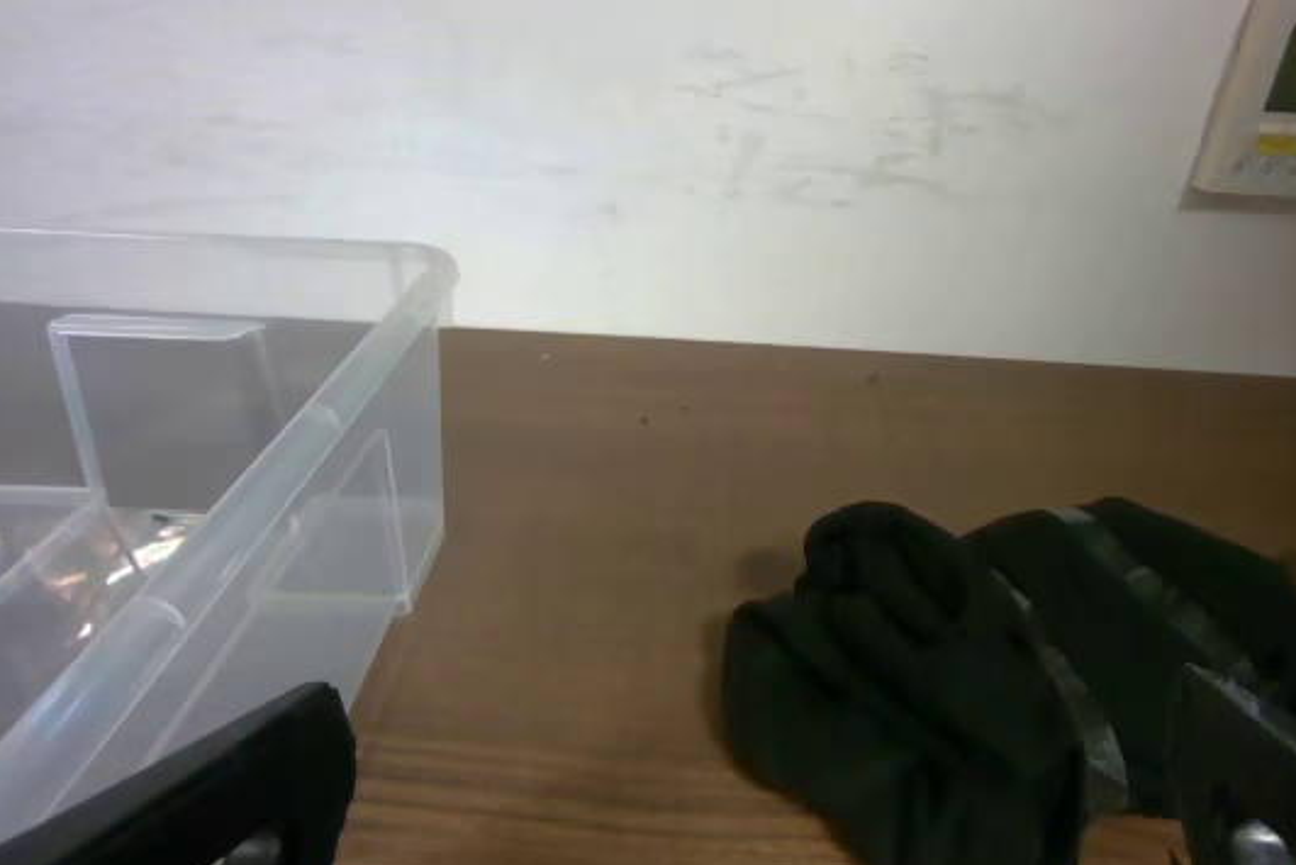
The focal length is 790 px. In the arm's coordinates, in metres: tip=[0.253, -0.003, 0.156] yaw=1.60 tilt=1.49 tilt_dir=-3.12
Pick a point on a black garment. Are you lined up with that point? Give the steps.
Black garment: at (1002, 671)
Spot straight below the gripper: below the image
Error right in the image ≈ 0.098 m
Error up in the image ≈ 0.121 m
Image right, in the arm's axes = (cos(yaw), sin(yaw)) = (cos(1.60), sin(1.60)) = (-0.029, 1.000)
Image up, in the arm's axes = (-sin(yaw), cos(yaw)) = (-1.000, -0.029)
Move = error right × image right + error up × image up = 0.098 × (-0.029, 1.000) + 0.121 × (-1.000, -0.029) = (-0.124, 0.094) m
New position = tip + move = (0.253, -0.003) + (-0.124, 0.094) = (0.129, 0.091) m
Length of the move = √((-0.124)² + 0.094²) = 0.156 m
Lined up (within 0.02 m)? 0.156 ≥ 0.02, so no
